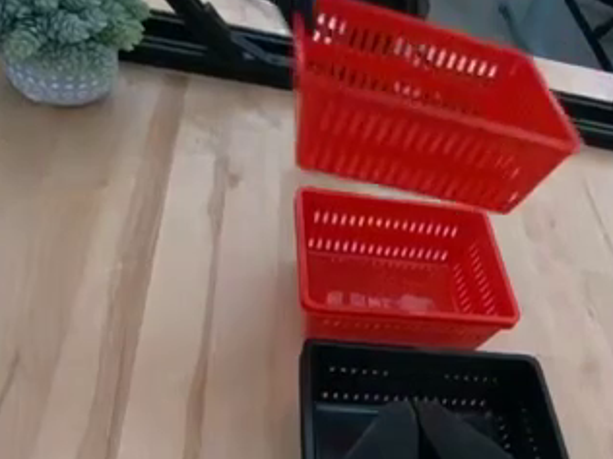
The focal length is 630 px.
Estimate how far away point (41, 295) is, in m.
0.426
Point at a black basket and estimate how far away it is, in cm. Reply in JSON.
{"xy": [357, 376], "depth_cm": 39.9}
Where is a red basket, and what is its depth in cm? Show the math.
Position in the image: (406, 283)
Edge pixels: (299, 261), (506, 280)
Size in the image = √((506 − 299)² + (280 − 261)²) = 208 px
Physical size ≈ 15.7 cm
Distance = focal length × physical size / size in the image = 630 × 15.7 / 208 = 47.6 cm
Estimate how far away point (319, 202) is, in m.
0.462
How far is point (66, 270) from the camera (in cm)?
44.3
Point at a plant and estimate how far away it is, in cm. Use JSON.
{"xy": [47, 14], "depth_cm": 45.7}
